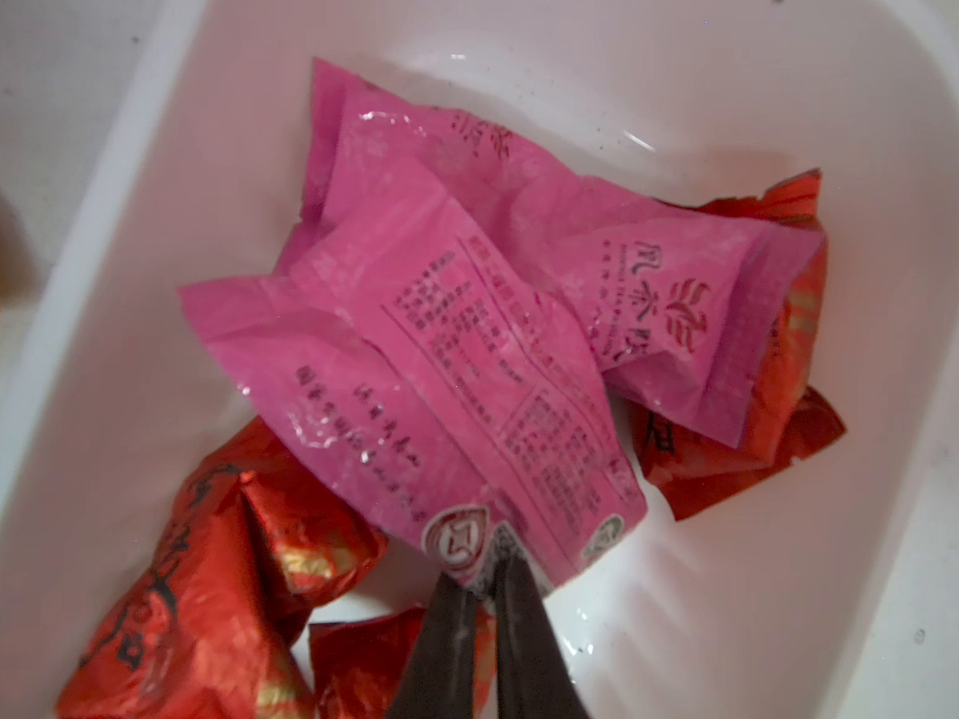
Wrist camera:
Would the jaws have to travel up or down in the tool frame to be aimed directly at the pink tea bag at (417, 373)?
up
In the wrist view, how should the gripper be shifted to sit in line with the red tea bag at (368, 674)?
3.0 cm to the left; 1.8 cm down
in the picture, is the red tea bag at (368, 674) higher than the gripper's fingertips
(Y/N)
N
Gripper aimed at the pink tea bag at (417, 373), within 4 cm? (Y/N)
N
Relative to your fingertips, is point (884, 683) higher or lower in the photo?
lower
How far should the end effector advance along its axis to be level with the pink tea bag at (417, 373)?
approx. 0.8 cm
